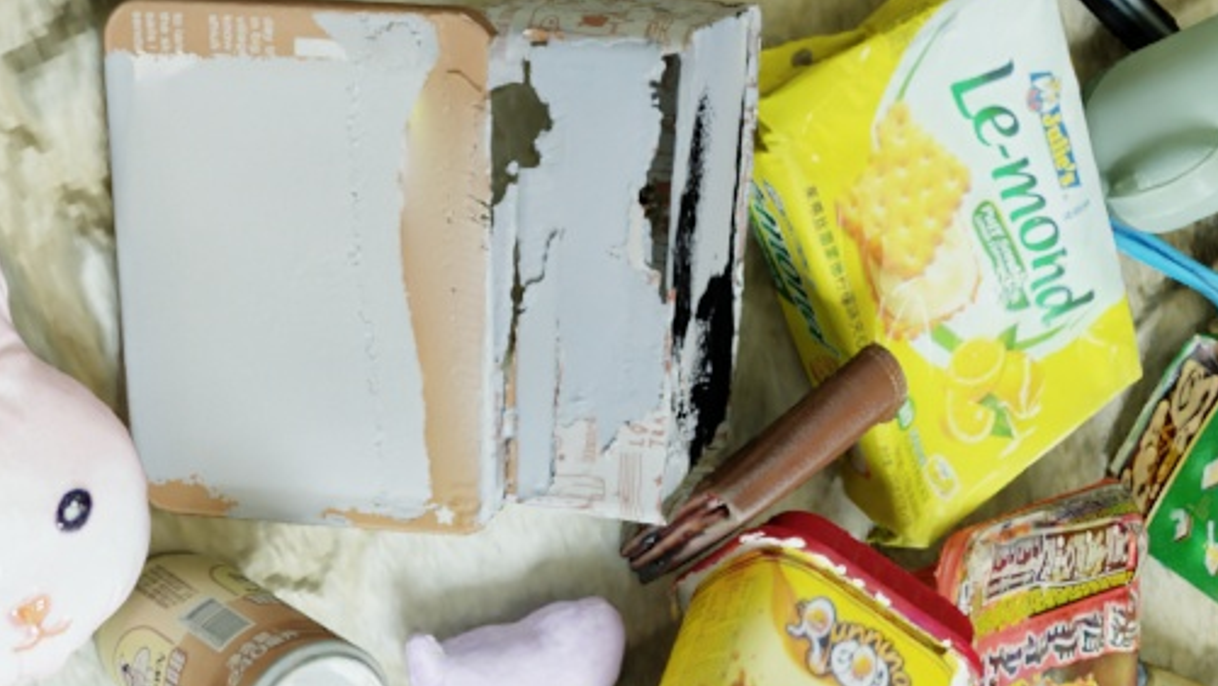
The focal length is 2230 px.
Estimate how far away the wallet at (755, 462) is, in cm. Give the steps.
Endpoints: (635, 575), (900, 365)
Actual size ≈ 13.6 cm
Size in pixels = √((900 - 635)² + (575 - 365)²) = 338 px
Distance = focal length × actual size / size in pixels = 2230 × 13.6 / 338 = 89.7 cm
